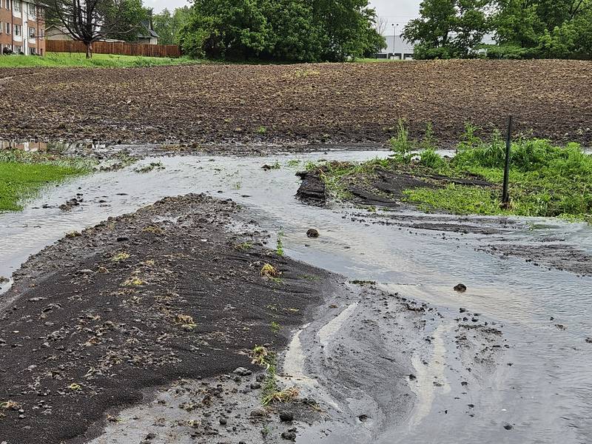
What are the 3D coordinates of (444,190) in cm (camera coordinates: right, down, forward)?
(276, -59, 1398)

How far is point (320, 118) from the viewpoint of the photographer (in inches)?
995

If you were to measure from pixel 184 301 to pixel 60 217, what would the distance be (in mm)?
5223

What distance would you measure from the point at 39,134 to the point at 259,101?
9.74m

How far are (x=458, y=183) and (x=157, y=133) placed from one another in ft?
34.0

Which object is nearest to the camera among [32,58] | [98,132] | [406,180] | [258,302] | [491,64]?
[258,302]

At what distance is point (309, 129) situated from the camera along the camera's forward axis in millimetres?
23312

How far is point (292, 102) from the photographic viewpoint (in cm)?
2838

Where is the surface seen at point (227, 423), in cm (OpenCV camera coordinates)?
(-48, 141, 526)

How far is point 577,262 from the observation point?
387 inches

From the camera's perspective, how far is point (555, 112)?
26203 millimetres

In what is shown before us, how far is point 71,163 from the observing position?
55.0ft

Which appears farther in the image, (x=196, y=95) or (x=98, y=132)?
(x=196, y=95)

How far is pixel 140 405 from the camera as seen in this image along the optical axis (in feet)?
18.0

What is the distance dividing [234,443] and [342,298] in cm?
344

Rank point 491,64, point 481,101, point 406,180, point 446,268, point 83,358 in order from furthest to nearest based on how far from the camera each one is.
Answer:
point 491,64 > point 481,101 > point 406,180 > point 446,268 > point 83,358

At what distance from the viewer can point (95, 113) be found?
25.2m

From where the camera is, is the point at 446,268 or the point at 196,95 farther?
the point at 196,95

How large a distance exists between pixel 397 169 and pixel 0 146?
33.2ft

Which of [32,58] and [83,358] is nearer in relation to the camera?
[83,358]

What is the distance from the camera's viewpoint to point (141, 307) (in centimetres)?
697

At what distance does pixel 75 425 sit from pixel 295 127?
61.8ft

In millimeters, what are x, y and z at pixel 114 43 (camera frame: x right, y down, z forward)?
(-17476, -17192, 72188)
